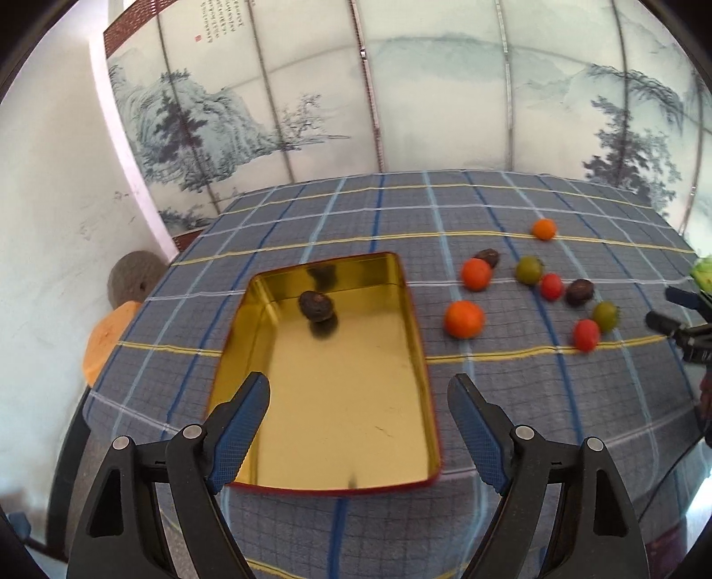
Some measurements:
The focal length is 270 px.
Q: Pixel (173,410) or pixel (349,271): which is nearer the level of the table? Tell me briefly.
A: Of pixel (173,410) and pixel (349,271), pixel (173,410) is lower.
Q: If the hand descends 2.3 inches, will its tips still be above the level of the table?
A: yes
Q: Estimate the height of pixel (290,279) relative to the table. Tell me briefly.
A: Measured up from the table, pixel (290,279) is at 1.3 inches.
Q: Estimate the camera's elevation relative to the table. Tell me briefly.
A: The camera is 8.6 inches above the table.
